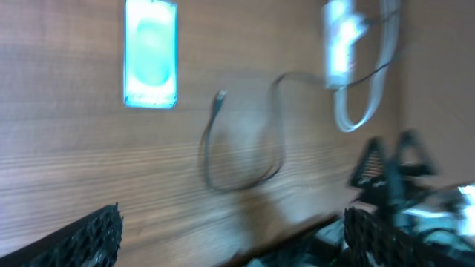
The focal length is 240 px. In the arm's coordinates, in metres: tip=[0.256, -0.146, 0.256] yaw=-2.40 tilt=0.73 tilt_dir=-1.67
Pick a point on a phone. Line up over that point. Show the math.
Phone: pixel (149, 85)
Where the gripper would land: (123, 158)
Offset right in the picture ≈ 0.032 m
Offset up in the picture ≈ 0.101 m
Picture right, in the arm's axes = (cos(yaw), sin(yaw)) = (cos(-2.40), sin(-2.40)) = (-0.737, -0.675)
Picture up, in the arm's axes = (-sin(yaw), cos(yaw)) = (0.675, -0.737)
Move = offset right · picture right + offset up · picture up = 0.032 · (-0.737, -0.675) + 0.101 · (0.675, -0.737) = (0.045, -0.096) m
Goal = tip + move = (0.256, -0.146) + (0.045, -0.096) = (0.301, -0.242) m
Length of the move = √(0.045² + (-0.096)²) = 0.106 m
Lined up already (within 0.02 m)? 0.106 ≥ 0.02, so no
